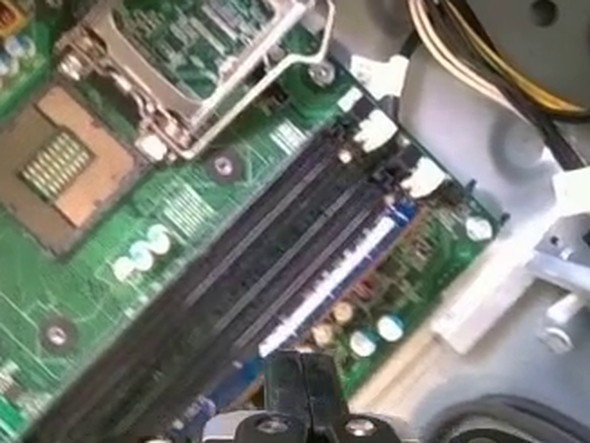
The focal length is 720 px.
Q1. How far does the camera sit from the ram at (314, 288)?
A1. 8.9in

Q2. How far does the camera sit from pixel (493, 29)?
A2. 9.5in

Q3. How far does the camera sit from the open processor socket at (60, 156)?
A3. 8.6in

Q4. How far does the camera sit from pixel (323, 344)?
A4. 9.0in

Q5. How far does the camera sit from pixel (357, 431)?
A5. 4.7in

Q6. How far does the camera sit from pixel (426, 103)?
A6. 9.5in

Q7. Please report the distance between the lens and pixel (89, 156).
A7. 8.7in

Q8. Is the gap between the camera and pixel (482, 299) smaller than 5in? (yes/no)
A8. No

